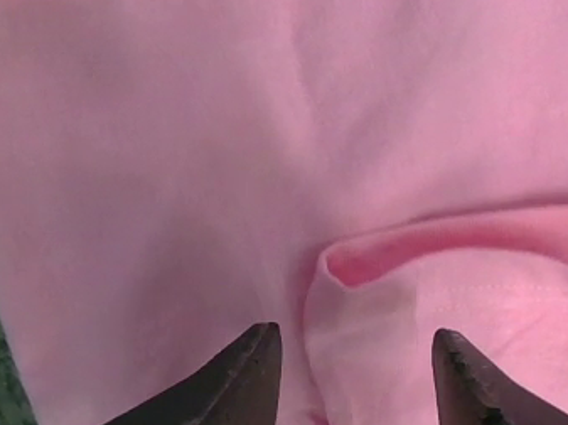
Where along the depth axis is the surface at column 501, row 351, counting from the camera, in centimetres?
Approx. 16.4cm

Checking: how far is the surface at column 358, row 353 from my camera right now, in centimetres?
Approx. 15.5cm

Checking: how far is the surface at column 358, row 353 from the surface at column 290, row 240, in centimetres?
Approx. 3.2cm

